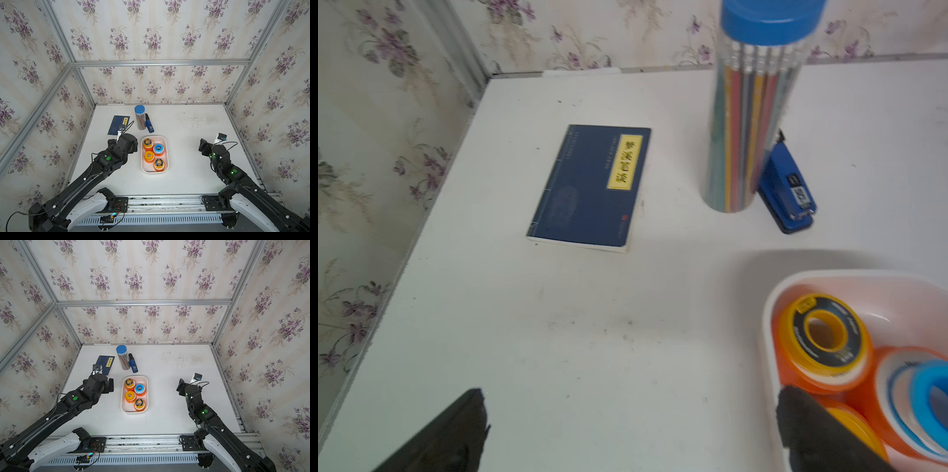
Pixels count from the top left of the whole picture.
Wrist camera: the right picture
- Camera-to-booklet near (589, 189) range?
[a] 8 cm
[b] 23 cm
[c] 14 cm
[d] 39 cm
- d
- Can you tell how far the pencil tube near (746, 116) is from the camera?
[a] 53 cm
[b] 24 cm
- b
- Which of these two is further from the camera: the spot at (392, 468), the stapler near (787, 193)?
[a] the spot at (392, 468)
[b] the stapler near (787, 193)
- b
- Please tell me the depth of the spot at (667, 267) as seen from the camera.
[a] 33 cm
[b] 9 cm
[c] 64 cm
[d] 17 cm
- a
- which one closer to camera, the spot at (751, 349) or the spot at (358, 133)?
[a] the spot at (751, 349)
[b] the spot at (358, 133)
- a
